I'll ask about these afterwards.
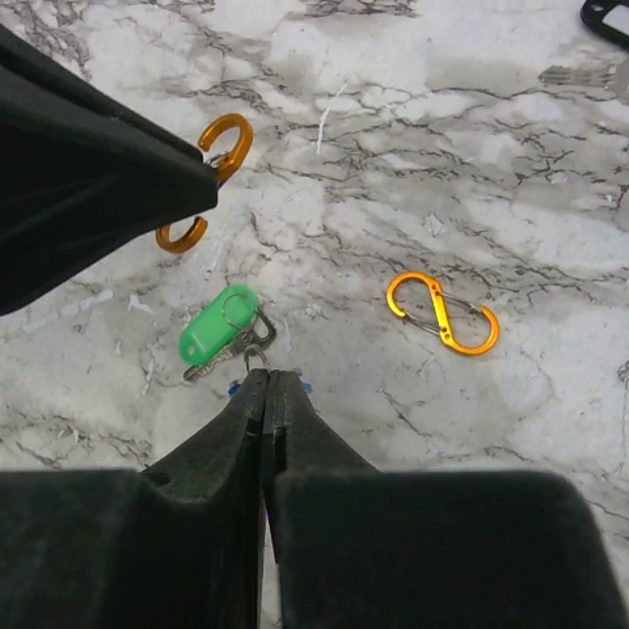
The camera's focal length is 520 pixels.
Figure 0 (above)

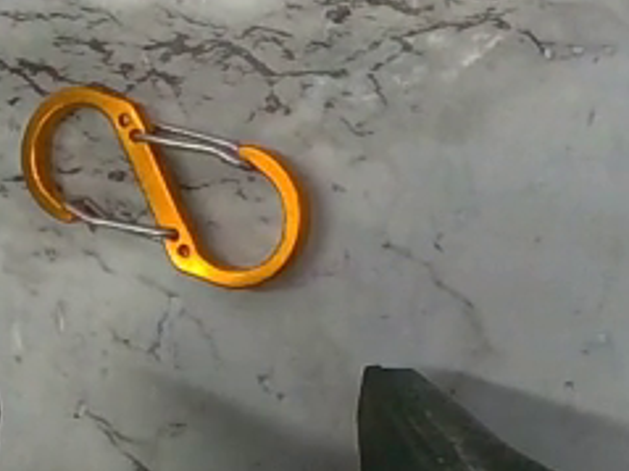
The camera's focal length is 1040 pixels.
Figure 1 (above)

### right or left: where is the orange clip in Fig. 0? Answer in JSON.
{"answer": "right"}

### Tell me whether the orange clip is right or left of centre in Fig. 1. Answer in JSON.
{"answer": "left"}

